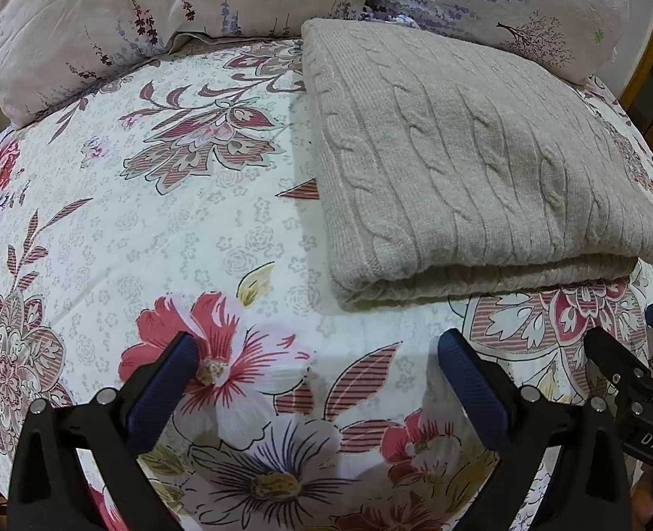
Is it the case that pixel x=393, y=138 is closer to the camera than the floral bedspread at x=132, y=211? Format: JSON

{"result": true}

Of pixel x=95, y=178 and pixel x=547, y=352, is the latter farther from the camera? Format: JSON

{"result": false}

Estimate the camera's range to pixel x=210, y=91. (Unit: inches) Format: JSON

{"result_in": 7.5}

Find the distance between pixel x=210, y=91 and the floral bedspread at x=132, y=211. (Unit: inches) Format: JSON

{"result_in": 4.7}

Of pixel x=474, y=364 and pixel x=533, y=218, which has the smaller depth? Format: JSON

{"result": "pixel x=474, y=364"}

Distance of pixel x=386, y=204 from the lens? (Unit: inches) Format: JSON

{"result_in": 4.3}

